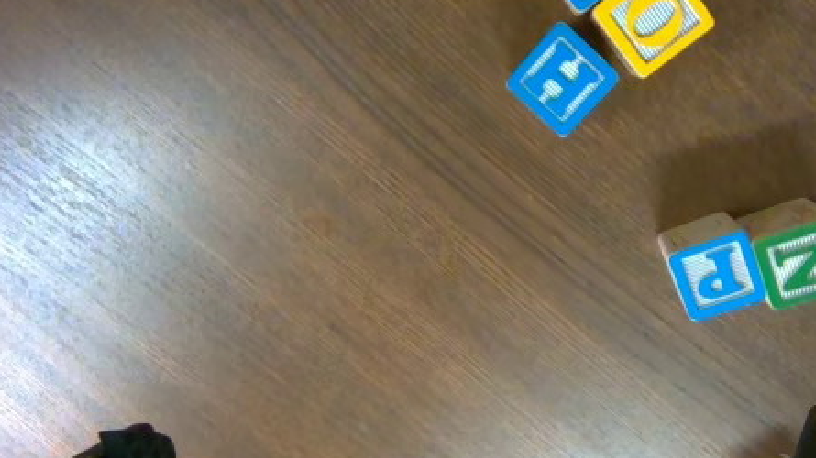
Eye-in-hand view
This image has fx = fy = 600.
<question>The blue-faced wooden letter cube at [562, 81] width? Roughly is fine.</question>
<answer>Approx. 30 millimetres</answer>
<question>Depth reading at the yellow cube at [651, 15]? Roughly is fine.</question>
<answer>Approx. 204 millimetres</answer>
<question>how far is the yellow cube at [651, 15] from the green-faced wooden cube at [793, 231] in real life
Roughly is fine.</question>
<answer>Approx. 94 millimetres</answer>
